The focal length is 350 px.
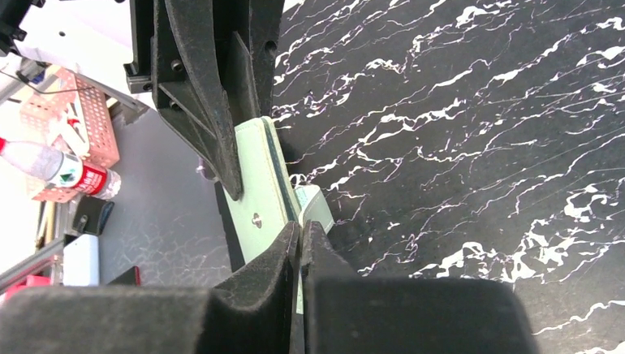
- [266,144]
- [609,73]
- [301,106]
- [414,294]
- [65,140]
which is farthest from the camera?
[65,140]

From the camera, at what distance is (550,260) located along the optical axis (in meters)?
0.36

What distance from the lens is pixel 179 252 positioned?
61.2 cm

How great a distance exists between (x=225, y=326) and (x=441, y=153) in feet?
1.49

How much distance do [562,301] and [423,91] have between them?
31.0 centimetres

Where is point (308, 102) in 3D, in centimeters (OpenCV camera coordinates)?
(-0.6, -12.5, 59.8)

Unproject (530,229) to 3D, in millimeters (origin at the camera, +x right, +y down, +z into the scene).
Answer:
(239, 57, 376)

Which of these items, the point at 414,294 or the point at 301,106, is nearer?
the point at 414,294

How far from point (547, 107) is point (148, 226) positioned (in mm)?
675

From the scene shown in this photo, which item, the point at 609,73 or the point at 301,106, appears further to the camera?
the point at 301,106

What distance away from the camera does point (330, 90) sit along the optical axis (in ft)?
1.92

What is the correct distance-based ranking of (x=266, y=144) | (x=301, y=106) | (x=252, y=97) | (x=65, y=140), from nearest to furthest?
(x=266, y=144) < (x=252, y=97) < (x=301, y=106) < (x=65, y=140)

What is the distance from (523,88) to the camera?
17.24 inches

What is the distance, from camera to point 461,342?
0.03 meters

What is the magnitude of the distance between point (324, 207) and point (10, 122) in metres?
1.03

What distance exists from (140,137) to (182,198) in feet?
0.78

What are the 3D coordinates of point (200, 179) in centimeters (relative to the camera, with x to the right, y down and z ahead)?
(-20.7, 0.4, 65.3)

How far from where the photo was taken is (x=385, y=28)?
580 mm

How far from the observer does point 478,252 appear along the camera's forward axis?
0.39m

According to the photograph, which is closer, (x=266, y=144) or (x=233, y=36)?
(x=266, y=144)

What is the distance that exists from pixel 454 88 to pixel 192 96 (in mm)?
390

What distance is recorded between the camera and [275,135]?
18.2 centimetres

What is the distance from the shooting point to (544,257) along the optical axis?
36.1 centimetres
